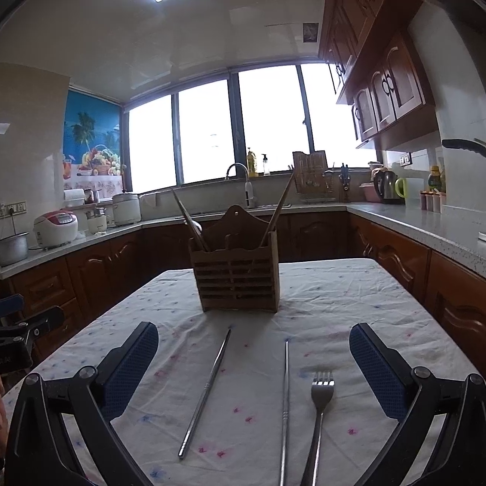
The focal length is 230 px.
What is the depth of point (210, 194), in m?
1.686
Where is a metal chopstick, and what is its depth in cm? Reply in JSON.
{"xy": [192, 425], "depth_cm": 14.9}
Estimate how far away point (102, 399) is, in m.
0.053
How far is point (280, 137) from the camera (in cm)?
158.7
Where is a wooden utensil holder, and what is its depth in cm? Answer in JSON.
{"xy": [238, 277], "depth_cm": 33.4}
